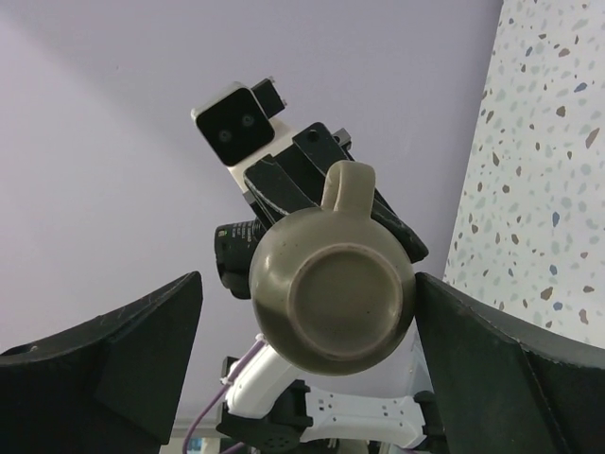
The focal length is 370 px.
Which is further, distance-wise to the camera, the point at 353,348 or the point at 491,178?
the point at 491,178

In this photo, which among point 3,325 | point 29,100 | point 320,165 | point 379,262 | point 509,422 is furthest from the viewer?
point 3,325

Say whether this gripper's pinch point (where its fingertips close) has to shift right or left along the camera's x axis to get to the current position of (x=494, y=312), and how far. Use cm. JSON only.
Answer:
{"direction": "right", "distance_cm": 4.8}

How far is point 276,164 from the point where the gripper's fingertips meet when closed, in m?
0.096

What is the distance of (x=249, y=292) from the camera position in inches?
12.97

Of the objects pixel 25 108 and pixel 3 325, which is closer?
pixel 25 108

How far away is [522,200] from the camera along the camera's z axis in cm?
60.2

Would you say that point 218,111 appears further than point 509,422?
Yes

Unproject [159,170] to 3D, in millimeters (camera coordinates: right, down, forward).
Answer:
(-290, -119, 713)

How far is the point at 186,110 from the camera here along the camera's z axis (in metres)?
0.692

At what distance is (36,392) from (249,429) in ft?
1.564

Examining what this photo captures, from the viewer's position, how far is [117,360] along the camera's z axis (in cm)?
8.5

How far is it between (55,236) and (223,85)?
0.440m

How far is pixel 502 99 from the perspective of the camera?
671 millimetres

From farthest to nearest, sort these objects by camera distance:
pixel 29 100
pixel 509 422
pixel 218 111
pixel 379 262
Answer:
pixel 29 100 → pixel 218 111 → pixel 379 262 → pixel 509 422

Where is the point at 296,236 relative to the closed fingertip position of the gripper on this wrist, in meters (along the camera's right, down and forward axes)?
(-0.003, -0.016, -0.019)

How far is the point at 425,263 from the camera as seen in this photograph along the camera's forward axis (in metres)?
0.842

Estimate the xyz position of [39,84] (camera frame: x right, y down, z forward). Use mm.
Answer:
(-478, -261, 648)

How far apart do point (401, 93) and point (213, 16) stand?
0.380 metres

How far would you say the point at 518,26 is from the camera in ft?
2.113

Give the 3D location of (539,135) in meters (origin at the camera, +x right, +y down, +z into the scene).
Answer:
(0.361, -0.153, 0.579)

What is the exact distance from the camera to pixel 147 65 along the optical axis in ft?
2.174

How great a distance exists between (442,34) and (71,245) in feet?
2.755

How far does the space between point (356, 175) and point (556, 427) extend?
96 millimetres

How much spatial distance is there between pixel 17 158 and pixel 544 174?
903mm

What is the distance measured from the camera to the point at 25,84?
64.5 centimetres

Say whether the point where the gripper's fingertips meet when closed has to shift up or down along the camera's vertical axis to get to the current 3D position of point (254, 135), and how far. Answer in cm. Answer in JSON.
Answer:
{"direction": "up", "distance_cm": 8.3}
